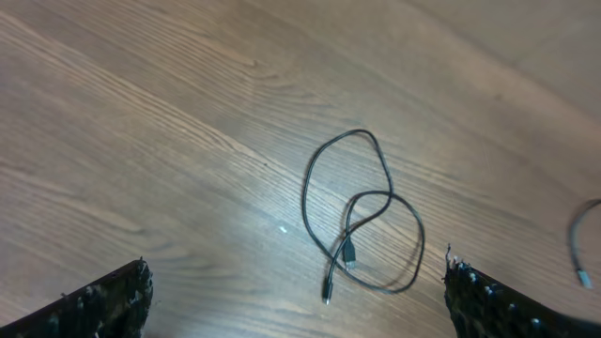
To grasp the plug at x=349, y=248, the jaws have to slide right.
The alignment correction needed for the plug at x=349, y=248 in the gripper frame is 6.9 cm to the right and 22.2 cm down.
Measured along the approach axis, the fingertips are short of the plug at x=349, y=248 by 27.3 cm.
